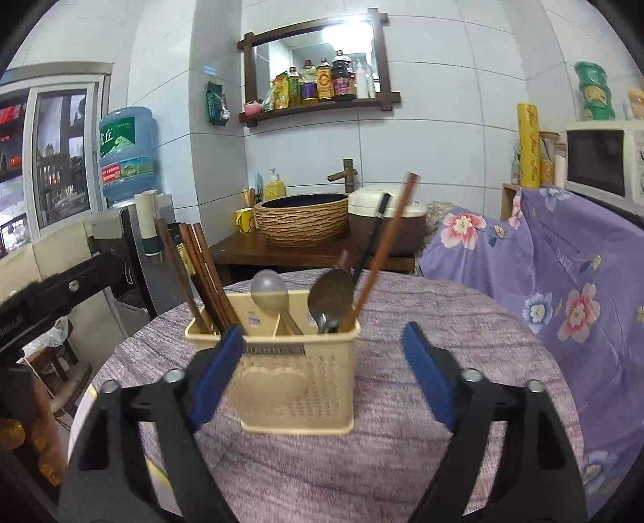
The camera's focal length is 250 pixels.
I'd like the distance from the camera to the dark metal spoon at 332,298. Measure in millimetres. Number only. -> 194
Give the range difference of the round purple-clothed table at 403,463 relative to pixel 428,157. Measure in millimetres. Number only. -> -792
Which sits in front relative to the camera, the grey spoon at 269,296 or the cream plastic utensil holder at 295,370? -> cream plastic utensil holder
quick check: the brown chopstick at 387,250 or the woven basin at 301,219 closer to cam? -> brown chopstick
